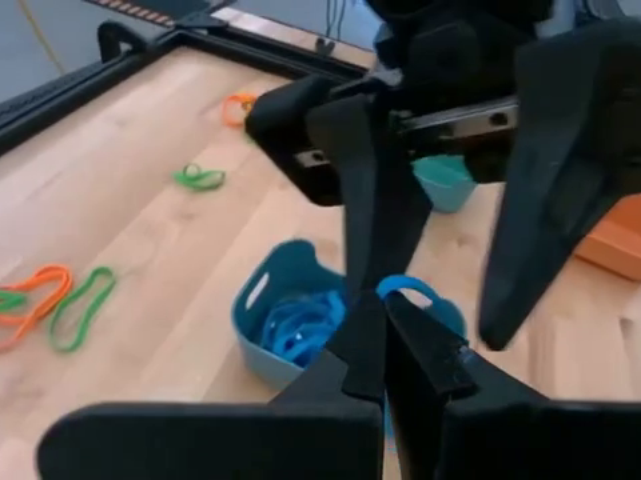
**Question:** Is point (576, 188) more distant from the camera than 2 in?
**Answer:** Yes.

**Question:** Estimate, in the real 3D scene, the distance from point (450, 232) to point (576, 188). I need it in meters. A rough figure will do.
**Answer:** 0.36 m.

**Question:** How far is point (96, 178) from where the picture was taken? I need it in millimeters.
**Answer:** 439 mm.

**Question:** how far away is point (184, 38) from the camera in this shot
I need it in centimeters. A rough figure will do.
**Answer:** 66 cm.

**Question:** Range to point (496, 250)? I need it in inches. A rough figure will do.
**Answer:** 4 in.

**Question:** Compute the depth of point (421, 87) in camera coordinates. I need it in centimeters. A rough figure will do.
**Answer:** 15 cm.

